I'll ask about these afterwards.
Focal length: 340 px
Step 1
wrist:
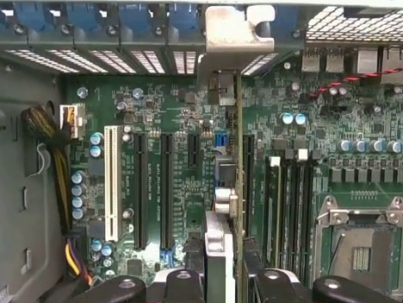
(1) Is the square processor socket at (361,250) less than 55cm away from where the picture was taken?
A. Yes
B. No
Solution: A.
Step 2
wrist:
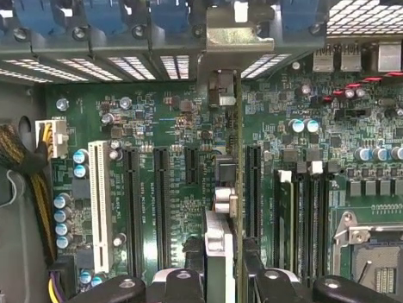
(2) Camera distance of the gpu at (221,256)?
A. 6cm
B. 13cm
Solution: B.
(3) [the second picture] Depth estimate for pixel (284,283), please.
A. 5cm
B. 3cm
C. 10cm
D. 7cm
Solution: C.
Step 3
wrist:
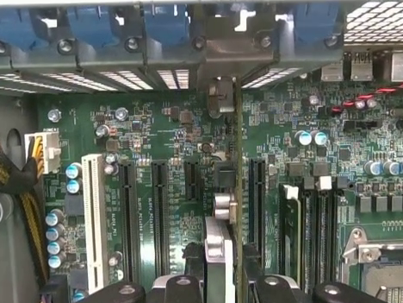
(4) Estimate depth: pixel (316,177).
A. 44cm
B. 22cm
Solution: B.
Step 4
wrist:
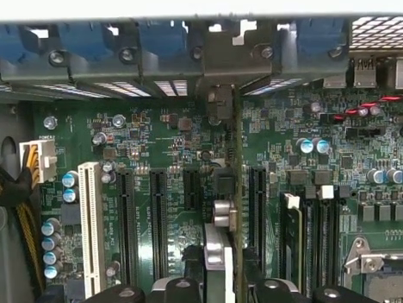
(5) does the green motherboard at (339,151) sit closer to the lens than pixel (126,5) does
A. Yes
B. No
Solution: B.
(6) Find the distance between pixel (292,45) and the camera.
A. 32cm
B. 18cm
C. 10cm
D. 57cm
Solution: C.
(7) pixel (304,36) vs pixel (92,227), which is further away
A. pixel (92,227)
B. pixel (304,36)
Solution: A.
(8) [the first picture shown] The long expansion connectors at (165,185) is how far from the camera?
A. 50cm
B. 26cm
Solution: B.
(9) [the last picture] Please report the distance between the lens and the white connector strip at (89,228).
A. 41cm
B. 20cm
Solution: B.
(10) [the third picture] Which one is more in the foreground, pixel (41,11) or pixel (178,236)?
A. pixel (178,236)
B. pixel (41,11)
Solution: B.
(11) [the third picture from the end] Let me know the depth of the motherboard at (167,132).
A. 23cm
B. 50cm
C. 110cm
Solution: A.
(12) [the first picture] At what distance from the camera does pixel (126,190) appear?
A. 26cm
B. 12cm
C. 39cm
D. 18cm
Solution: A.
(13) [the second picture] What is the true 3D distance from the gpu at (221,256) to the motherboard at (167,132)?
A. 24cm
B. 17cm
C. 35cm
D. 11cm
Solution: D.
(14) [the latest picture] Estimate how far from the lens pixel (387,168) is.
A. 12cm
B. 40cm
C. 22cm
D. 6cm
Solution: C.
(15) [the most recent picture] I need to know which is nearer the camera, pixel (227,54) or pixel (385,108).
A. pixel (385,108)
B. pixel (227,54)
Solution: B.
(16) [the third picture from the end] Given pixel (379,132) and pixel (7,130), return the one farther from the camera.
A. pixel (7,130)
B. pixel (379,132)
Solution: B.
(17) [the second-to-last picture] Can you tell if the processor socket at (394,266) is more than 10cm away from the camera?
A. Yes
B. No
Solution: A.
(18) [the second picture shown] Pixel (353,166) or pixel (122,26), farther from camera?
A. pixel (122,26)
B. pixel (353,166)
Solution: B.
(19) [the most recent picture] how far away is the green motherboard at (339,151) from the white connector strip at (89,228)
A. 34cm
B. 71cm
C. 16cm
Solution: C.
